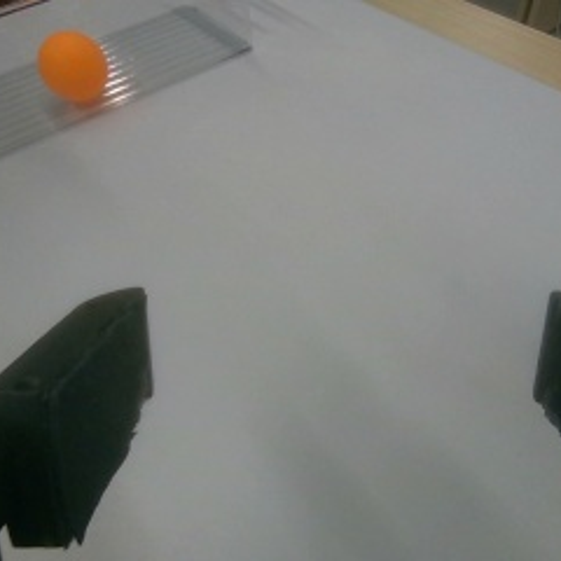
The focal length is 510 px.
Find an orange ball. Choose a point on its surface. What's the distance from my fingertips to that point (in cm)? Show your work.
Where the fingertips would meet: at (336, 309), depth ≈ 11.2 cm
Orange ball: at (71, 52), depth ≈ 30.1 cm
Forward = object depth - fingertip depth = 30.1 - 11.2 = 18.9 cm
Right of the fingertips ≈ -14.3 cm
Down from the fingertips ≈ -14.2 cm
Straight-line distance = √(forward² + right² + down²) = √(18.9² + (-14.3)² + (-14.2)²) = 27.6 cm
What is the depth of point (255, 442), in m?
0.19
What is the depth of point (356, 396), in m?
0.20
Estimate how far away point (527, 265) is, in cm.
23.3
